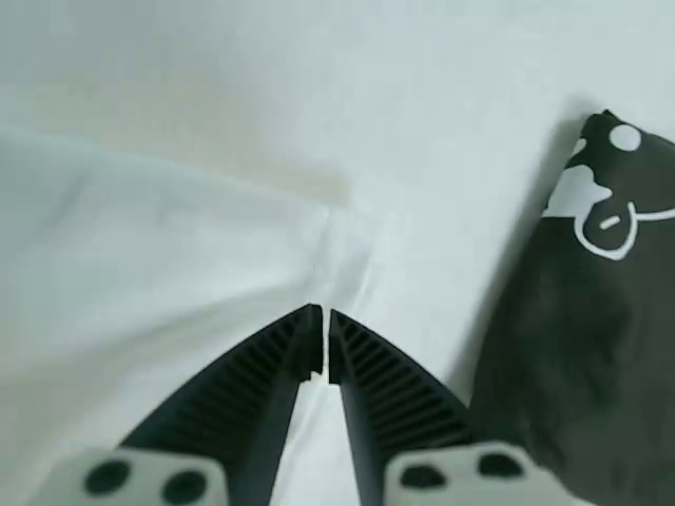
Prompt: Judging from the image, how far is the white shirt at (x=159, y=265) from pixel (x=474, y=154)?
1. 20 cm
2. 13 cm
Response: 2. 13 cm

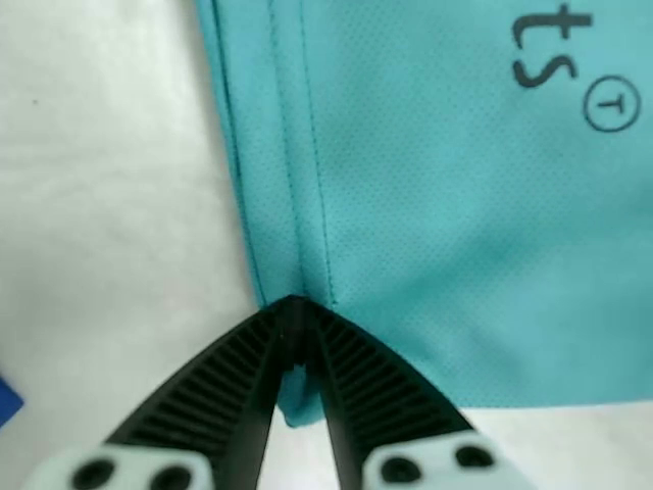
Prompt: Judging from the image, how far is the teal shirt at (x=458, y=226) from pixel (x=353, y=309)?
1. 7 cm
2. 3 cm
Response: 2. 3 cm

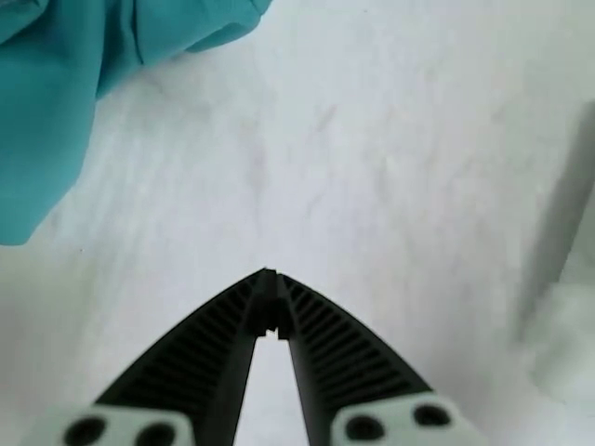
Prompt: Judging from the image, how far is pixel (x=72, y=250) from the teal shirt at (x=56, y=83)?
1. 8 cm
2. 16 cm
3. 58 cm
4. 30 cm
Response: 1. 8 cm

